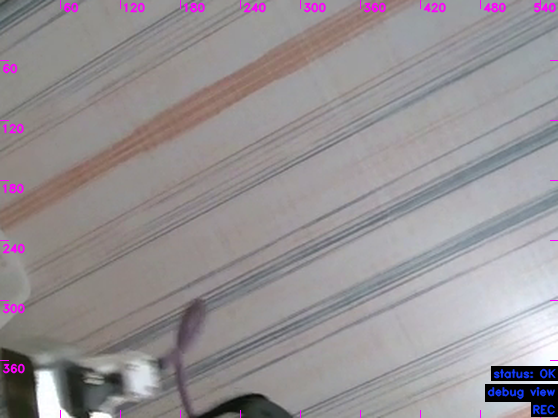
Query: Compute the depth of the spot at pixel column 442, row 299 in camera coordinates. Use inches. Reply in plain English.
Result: The photo places the spot at pixel column 442, row 299 at a depth of 28.3in.
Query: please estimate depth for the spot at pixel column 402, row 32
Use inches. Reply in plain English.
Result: From where the picture was taken, the spot at pixel column 402, row 32 is about 28.2in away.
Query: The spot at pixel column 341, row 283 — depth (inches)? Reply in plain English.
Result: The spot at pixel column 341, row 283 sits 28.4in from the camera.
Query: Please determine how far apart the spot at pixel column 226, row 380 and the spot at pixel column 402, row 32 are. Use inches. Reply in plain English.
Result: Measured in 3D, the distance from the spot at pixel column 226, row 380 to the spot at pixel column 402, row 32 is 18.9in.
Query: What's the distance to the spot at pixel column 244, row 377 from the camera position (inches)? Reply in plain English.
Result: The distance from the camera to the spot at pixel column 244, row 377 is 28.5in.
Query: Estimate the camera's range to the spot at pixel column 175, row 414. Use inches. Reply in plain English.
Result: The camera's distance to the spot at pixel column 175, row 414 comes out to 28.6in.
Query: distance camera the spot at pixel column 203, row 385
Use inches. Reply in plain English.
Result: The depth of the spot at pixel column 203, row 385 is 28.6in.
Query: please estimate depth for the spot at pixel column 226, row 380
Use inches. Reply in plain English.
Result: The camera sees the spot at pixel column 226, row 380 at a depth of 28.6in.
